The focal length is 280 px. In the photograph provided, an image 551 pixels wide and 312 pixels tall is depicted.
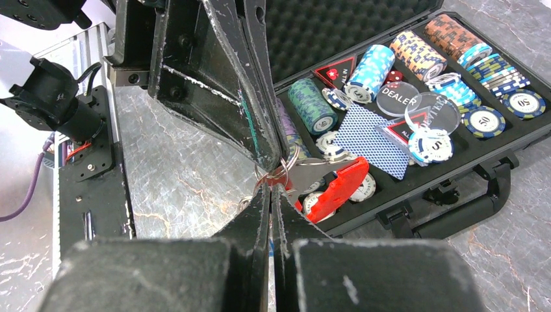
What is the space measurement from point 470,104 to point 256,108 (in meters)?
0.297

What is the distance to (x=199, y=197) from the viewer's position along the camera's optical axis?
41.0 cm

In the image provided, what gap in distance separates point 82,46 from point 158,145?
1.234ft

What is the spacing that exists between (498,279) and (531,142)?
159 millimetres

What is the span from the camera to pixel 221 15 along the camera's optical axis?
0.422 feet

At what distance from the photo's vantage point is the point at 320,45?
1.341ft

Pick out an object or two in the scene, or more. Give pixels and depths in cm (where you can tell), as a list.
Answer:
- rings [293, 160]
- tag [340, 187]: 18.2 cm

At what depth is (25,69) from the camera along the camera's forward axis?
369 millimetres

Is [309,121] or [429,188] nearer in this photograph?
[429,188]

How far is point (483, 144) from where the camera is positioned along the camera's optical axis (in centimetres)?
29.9

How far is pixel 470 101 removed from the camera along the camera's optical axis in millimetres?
320

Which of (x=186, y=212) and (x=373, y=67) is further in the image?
(x=186, y=212)

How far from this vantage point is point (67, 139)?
0.520 m

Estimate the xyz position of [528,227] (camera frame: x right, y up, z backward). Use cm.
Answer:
(28.1, -7.8, -30.8)

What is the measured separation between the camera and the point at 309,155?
332 mm

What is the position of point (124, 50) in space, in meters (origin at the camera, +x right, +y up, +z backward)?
(-0.079, 0.056, -0.147)

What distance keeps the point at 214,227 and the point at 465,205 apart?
308 millimetres

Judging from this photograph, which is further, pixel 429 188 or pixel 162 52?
pixel 429 188
